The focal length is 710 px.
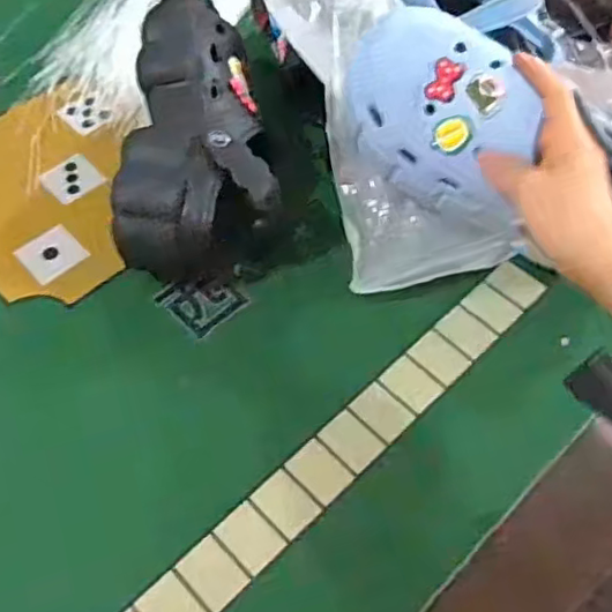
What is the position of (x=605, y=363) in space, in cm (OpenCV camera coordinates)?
(17.6, 3.3, 42.1)

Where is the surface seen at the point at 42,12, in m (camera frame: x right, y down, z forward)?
(-0.274, -0.306, 0.726)

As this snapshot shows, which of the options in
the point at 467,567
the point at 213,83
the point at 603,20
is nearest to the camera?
the point at 467,567

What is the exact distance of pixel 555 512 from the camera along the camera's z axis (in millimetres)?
472

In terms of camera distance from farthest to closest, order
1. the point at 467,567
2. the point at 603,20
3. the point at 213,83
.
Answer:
the point at 603,20
the point at 213,83
the point at 467,567

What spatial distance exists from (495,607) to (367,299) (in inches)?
8.84

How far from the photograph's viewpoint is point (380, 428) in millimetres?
492

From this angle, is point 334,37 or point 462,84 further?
point 334,37

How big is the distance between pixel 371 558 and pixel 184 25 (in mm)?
407

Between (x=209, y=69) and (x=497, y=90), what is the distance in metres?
0.217

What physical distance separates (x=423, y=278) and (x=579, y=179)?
0.520ft

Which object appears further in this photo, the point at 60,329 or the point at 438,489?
the point at 60,329

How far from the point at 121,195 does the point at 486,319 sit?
0.935 feet

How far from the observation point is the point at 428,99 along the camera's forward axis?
0.477 m

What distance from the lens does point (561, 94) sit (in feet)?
1.390

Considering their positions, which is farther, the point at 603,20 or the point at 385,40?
the point at 603,20

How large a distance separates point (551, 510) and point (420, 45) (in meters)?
0.321

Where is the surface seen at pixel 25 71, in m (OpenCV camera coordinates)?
(-0.272, -0.228, 0.679)

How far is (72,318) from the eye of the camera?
0.538m

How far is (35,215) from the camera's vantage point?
1.929 feet

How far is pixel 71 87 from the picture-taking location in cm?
66.4

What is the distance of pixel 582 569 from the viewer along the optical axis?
452 mm

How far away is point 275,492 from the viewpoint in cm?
46.6
